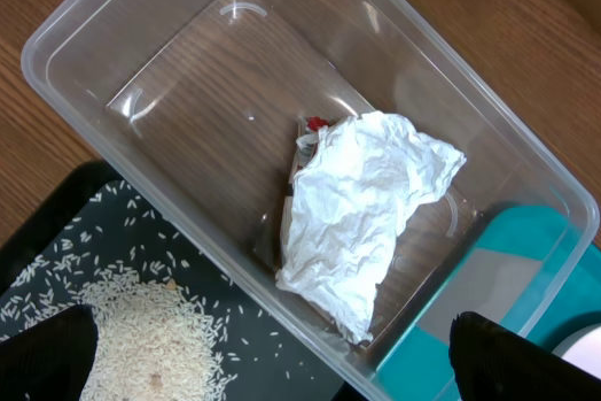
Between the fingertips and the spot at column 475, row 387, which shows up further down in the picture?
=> the spot at column 475, row 387
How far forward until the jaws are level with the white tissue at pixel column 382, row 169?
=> 186mm
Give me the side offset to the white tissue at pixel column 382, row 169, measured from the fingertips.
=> 80mm to the right
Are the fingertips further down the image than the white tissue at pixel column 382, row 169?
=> yes
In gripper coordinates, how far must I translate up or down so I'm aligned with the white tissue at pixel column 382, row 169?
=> 32mm down
